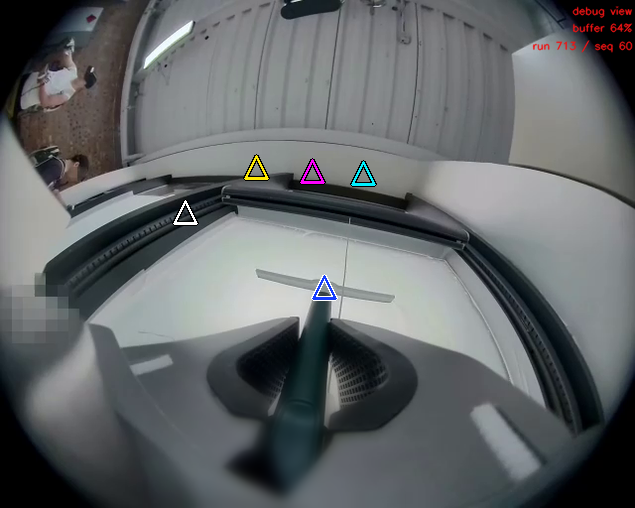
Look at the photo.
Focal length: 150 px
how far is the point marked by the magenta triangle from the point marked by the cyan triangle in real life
37.1 cm
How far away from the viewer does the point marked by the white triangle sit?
30.2 cm
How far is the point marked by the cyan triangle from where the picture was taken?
96.8 cm
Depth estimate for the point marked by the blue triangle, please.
16.5 cm
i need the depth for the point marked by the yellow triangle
108.2 cm
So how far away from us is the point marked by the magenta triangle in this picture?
102.9 cm
